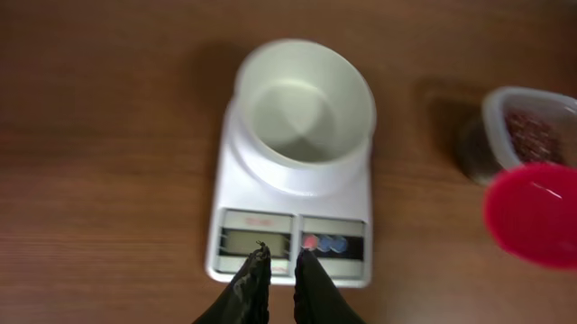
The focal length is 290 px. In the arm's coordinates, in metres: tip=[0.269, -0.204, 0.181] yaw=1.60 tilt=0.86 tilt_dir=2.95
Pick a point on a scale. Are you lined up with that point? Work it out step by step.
Scale: pixel (291, 203)
Where the gripper would land if it went straight down: (237, 273)
Gap right in the picture ≈ 0.044 m
Gap up in the picture ≈ 0.062 m
Picture right, in the arm's axes = (cos(yaw), sin(yaw)) = (cos(1.60), sin(1.60)) = (-0.029, 1.000)
Picture up, in the arm's axes = (-sin(yaw), cos(yaw)) = (-1.000, -0.029)
Move = gap right × picture right + gap up × picture up = 0.044 × (-0.029, 1.000) + 0.062 × (-1.000, -0.029) = (-0.063, 0.042) m
Target = tip + move = (0.269, -0.204) + (-0.063, 0.042) = (0.206, -0.162) m
Length of the move = √((-0.063)² + 0.042²) = 0.076 m
Lined up (within 0.02 m)? 0.076 ≥ 0.02, so no
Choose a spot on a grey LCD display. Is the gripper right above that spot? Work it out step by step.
Grey LCD display: pixel (241, 239)
Where the gripper would land if it went straight down: (237, 273)
Gap right in the picture ≈ 0.000 m
Gap up in the picture ≈ 0.028 m
Picture right, in the arm's axes = (cos(yaw), sin(yaw)) = (cos(1.60), sin(1.60)) = (-0.029, 1.000)
Picture up, in the arm's axes = (-sin(yaw), cos(yaw)) = (-1.000, -0.029)
Move = gap right × picture right + gap up × picture up = 0.000 × (-0.029, 1.000) + 0.028 × (-1.000, -0.029) = (-0.028, -0.001) m
Target = tip + move = (0.269, -0.204) + (-0.028, -0.001) = (0.241, -0.205) m
Length of the move = √((-0.028)² + (-0.001)²) = 0.028 m
Lined up (within 0.02 m)? 0.028 ≥ 0.02, so no
